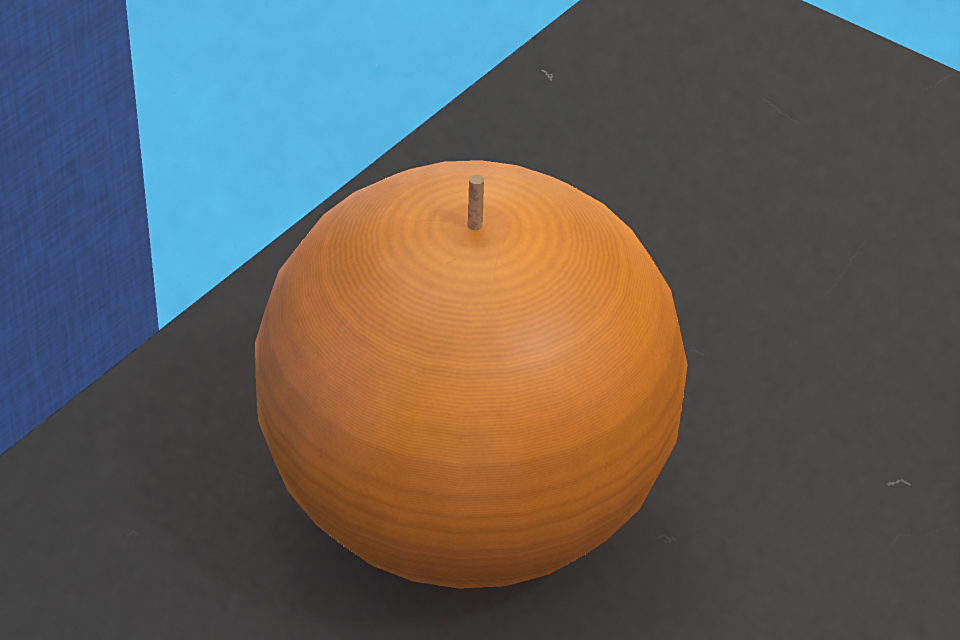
### The point at (263, 164) — depth? Answer in metres. No need to be exact.
1.67 m

### Give the depth of the point at (689, 332) relative to the camera. Answer in metres. No need to be exact.
0.47 m

### Of the point at (282, 245) and the point at (358, 203), which one is farther from the camera?
the point at (282, 245)

### How far into the scene is the point at (399, 422), counting from the camera? Answer in metres. No need to be exact.
0.37 m

### Depth estimate for the point at (658, 328), please. Answer in metres. No need to be exact.
0.39 m

